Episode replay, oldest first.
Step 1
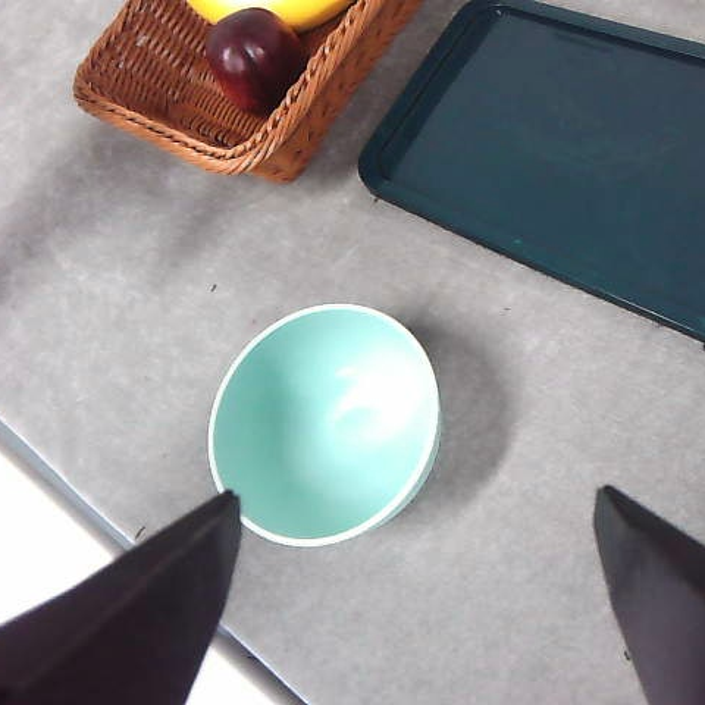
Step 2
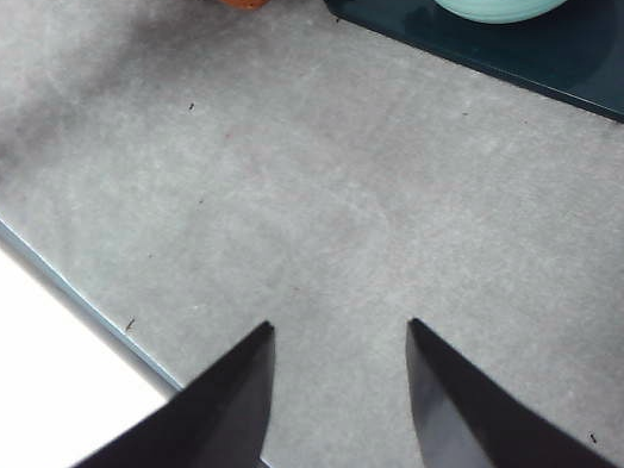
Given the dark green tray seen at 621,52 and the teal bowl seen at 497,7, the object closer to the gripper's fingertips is the teal bowl.
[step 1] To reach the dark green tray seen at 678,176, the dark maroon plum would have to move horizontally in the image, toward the right.
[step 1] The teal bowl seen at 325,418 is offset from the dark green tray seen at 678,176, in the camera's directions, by 19.5 cm to the left, 13.4 cm down and 1.2 cm forward.
